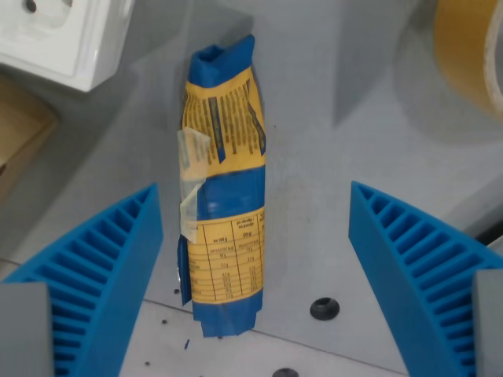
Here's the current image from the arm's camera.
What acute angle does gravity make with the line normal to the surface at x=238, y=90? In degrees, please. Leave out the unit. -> 45
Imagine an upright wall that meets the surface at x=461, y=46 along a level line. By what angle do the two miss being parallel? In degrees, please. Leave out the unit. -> 0
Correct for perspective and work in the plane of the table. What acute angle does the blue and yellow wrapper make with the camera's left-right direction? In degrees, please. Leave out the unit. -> 89
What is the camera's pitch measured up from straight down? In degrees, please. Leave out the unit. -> 26
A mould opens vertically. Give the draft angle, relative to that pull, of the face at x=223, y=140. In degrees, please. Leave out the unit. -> 75
